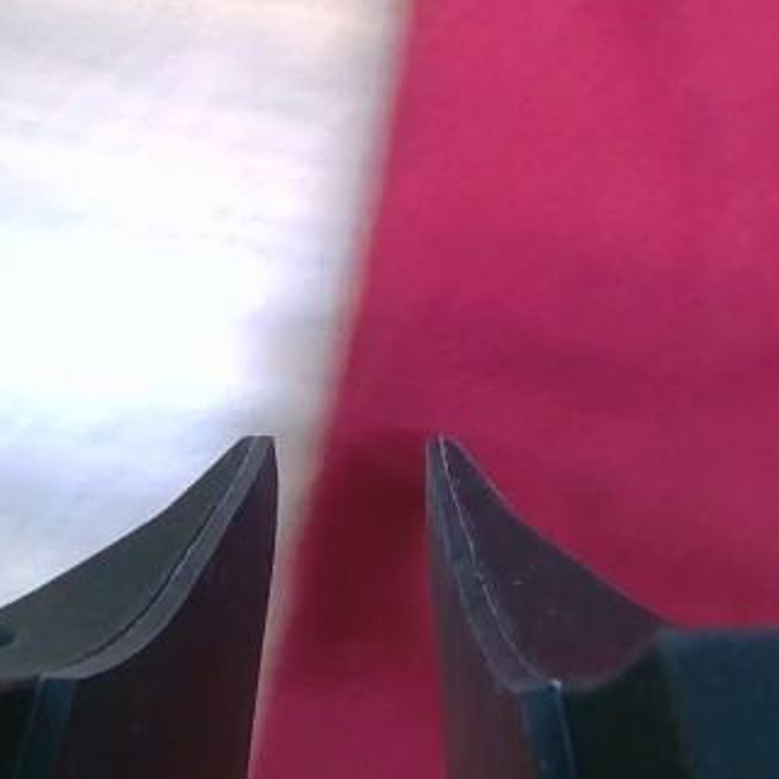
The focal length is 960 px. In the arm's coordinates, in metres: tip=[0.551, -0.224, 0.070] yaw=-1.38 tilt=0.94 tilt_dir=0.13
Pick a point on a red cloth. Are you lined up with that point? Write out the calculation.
Red cloth: at (763, 259)
Spot straight below the gripper: (342, 453)
Error right in the image ≈ 0.081 m
Error up in the image ≈ 0.036 m
Image right, in the arm's axes = (cos(yaw), sin(yaw)) = (cos(-1.38), sin(-1.38)) = (0.190, -0.982)
Image up, in the arm's axes = (-sin(yaw), cos(yaw)) = (0.982, 0.190)
Move = error right · image right + error up · image up = 0.081 · (0.190, -0.982) + 0.036 · (0.982, 0.190) = (0.051, -0.073) m
Target = tip + move = (0.551, -0.224) + (0.051, -0.073) = (0.602, -0.297) m
Distance to move = √(0.051² + (-0.073)²) = 0.089 m
Lined up (within 0.02 m)? 0.089 ≥ 0.02, so no
